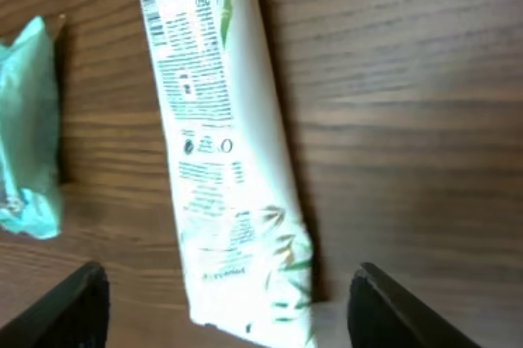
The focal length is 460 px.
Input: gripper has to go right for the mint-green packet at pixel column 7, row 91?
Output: Nope.
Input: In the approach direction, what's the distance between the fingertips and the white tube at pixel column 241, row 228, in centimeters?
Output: 9.3 centimeters.
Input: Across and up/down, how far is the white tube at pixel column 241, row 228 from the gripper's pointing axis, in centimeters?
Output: Right: 0.6 centimeters, then down: 5.7 centimeters.
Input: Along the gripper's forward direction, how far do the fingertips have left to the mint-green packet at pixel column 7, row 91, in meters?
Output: 0.150 meters.
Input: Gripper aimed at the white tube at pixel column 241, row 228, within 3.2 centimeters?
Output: Nope.
